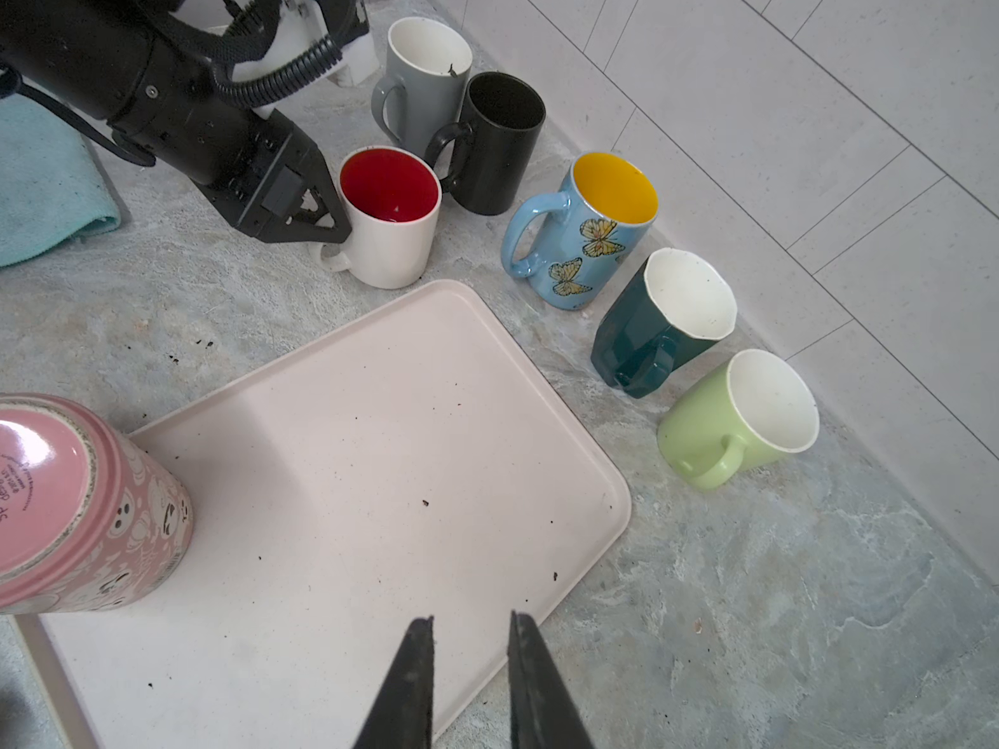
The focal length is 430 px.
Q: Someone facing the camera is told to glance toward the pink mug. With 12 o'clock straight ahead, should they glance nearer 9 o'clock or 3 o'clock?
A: 3 o'clock
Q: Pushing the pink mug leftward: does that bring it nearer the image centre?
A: no
